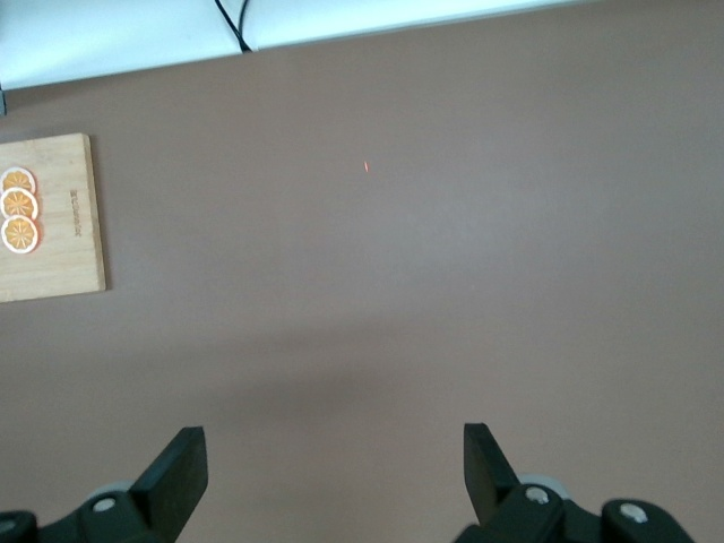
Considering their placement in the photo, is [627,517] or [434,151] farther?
[434,151]

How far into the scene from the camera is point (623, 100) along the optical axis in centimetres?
60.2

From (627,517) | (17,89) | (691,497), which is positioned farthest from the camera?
(17,89)

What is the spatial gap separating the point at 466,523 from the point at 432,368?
0.230 metres

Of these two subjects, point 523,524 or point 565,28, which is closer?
point 523,524

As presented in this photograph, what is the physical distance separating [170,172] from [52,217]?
0.618 ft

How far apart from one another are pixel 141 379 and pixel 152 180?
11.82 inches

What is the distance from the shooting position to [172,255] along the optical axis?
65.1 centimetres

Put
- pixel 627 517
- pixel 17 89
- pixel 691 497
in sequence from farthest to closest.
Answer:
pixel 17 89, pixel 691 497, pixel 627 517

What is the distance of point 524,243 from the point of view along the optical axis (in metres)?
0.615

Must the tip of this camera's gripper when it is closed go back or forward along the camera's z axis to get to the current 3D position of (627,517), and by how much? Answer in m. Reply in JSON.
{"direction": "back", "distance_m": 0.070}

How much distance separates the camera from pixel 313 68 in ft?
2.072

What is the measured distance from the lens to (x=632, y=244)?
605 mm

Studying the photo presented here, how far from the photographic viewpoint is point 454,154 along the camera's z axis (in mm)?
620

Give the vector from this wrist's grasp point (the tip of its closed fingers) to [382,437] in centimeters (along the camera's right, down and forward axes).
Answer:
(3.7, 17.8, 47.0)

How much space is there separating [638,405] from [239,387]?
571mm

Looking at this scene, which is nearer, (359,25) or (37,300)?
(359,25)

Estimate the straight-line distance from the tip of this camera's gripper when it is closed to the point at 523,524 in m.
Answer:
0.083

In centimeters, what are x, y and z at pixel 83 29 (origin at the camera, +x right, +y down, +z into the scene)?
(-42.2, -36.5, 65.0)

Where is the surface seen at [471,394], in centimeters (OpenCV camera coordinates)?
(15.2, 17.3, 62.4)

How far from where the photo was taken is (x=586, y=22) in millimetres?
604

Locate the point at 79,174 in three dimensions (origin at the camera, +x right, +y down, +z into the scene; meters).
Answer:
(-0.426, -0.147, 0.649)

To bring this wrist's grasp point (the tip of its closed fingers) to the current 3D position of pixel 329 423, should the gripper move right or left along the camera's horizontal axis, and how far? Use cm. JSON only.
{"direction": "left", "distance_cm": 4.0}

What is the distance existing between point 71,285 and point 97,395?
17.1 cm

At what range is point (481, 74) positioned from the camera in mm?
615

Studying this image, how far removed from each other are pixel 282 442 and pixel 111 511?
0.580 m

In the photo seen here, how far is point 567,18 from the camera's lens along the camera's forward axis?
60.6 cm
